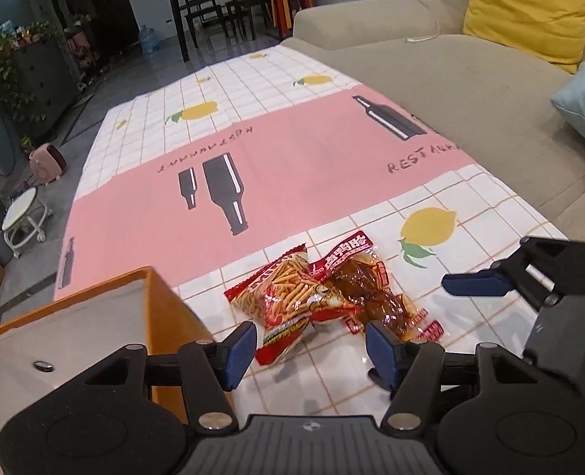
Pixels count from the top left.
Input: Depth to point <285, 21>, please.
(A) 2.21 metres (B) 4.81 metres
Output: (A) 2.21 metres
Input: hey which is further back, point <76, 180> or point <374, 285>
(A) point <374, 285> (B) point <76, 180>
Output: (B) point <76, 180>
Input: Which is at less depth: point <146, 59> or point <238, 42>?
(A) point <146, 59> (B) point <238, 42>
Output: (B) point <238, 42>
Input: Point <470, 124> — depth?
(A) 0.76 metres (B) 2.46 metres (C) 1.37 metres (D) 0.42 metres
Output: (D) 0.42 metres
